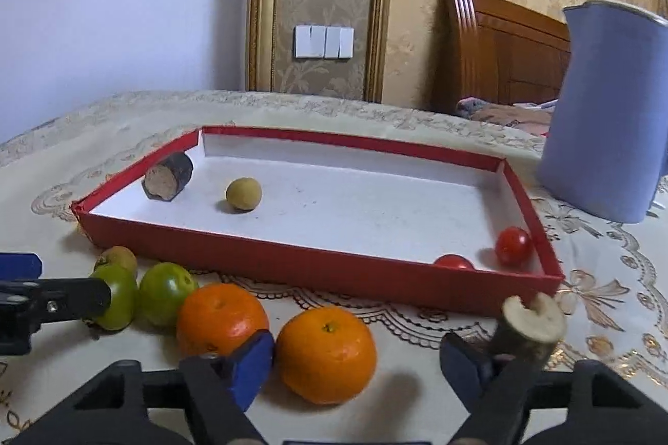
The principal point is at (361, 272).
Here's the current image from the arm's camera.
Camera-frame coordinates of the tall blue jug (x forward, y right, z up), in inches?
12.8, 10.0, 3.5
